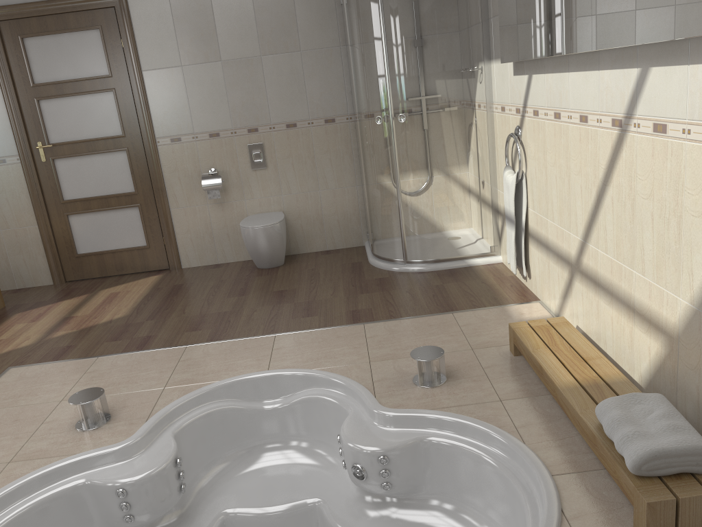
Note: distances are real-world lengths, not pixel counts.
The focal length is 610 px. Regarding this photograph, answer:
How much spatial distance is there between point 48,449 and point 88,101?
305cm

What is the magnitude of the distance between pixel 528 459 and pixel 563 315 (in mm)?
1214

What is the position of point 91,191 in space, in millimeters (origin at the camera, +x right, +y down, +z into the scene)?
(-2078, -579, 4868)

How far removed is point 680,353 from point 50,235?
459 centimetres

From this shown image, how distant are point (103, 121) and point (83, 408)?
112 inches

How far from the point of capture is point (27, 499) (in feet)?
7.46

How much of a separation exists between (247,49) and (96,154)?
145 cm

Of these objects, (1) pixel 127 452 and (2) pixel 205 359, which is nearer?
(1) pixel 127 452

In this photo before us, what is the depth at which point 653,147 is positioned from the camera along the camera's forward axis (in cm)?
201

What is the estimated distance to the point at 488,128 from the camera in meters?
3.96

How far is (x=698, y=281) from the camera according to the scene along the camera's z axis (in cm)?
185

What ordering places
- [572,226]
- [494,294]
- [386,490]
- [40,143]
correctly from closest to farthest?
[386,490] < [572,226] < [494,294] < [40,143]

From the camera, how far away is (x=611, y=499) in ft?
6.04

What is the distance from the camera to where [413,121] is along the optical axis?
12.9 feet

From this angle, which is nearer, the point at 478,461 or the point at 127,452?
the point at 478,461

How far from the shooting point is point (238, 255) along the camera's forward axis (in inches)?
198

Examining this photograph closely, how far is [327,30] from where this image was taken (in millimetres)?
4571

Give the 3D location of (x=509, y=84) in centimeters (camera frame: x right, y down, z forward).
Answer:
(92, -104, 351)

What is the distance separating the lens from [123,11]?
14.6 ft

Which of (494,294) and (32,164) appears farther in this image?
(32,164)

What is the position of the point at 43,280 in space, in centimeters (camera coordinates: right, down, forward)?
(-254, 14, 503)

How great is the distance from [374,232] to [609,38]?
253 cm

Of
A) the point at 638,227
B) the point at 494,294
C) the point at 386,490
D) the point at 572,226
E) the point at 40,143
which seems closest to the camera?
the point at 638,227
